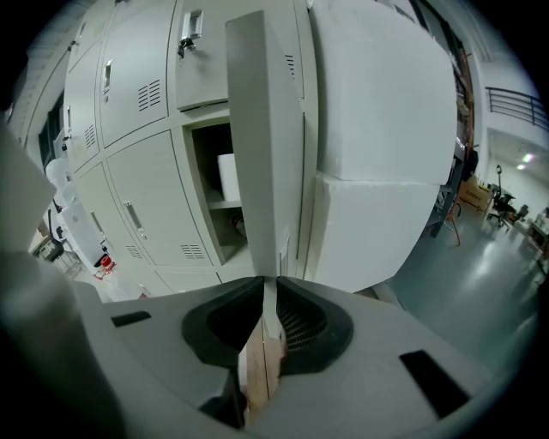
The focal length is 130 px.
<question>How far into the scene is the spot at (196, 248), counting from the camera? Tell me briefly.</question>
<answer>The range from the camera to the spot at (196, 248) is 366 mm.</answer>
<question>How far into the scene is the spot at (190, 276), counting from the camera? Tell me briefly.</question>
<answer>The range from the camera to the spot at (190, 276) is 430 mm.</answer>
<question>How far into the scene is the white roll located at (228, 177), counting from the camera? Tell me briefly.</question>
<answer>The range from the camera to the white roll located at (228, 177) is 342 mm.</answer>
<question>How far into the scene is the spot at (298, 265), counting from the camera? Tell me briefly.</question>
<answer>The range from the camera to the spot at (298, 265) is 441 mm.</answer>
